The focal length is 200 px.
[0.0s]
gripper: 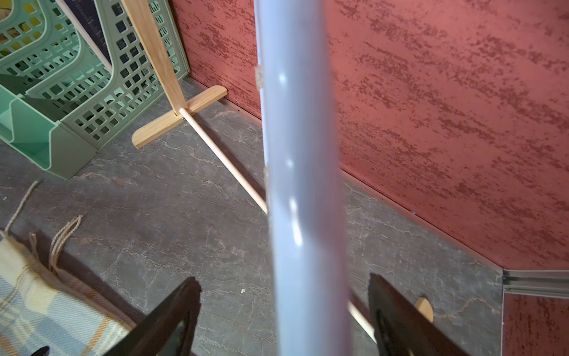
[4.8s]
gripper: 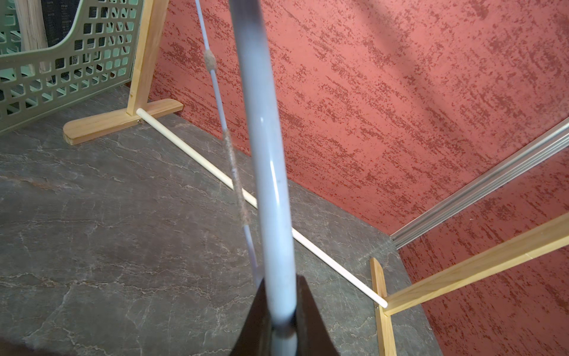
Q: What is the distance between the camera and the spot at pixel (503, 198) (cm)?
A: 50.8
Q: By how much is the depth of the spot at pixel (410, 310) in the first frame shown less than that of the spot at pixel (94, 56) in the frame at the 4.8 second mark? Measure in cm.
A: 24.0
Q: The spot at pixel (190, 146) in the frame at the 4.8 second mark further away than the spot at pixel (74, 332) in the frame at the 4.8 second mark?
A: Yes.
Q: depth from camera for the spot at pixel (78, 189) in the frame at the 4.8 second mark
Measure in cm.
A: 24.7
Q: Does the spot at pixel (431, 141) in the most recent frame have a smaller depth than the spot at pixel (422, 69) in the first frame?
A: No.
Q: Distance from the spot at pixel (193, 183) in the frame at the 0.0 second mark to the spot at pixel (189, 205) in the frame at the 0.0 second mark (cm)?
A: 4.2
